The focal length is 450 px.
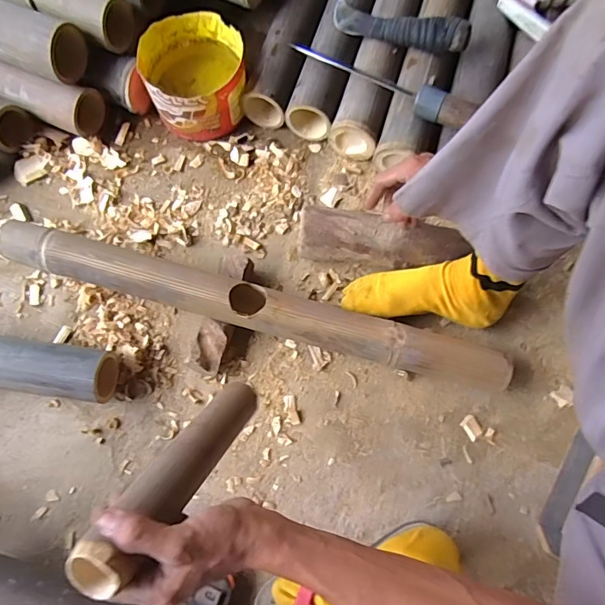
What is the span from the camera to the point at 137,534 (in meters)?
0.282

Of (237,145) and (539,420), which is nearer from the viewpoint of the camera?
(539,420)

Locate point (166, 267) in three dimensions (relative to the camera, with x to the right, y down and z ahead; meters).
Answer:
(-0.172, -0.043, 0.566)

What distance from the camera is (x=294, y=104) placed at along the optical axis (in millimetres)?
660

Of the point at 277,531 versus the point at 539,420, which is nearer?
the point at 277,531

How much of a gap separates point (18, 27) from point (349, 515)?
772 mm

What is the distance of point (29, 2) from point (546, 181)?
0.727 meters

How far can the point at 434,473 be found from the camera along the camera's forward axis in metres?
0.562

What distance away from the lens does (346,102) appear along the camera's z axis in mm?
662

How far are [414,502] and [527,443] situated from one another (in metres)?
0.164

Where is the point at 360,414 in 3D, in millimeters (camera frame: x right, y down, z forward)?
(77, 149, 586)

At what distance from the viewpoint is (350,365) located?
1.984 ft

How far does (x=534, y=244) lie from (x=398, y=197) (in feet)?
0.453

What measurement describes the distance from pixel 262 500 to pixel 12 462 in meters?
0.325

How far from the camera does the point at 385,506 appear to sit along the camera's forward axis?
1.820ft

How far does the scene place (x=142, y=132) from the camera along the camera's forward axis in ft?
2.367

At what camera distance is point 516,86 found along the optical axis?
11.87 inches

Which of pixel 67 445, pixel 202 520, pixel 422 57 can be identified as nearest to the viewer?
pixel 202 520

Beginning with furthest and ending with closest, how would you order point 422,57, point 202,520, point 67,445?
point 422,57 > point 67,445 > point 202,520

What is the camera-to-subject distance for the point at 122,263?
554 millimetres

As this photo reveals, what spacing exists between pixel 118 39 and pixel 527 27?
1.923 feet

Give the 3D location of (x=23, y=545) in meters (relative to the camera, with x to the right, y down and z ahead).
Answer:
(-0.339, 0.296, 0.527)
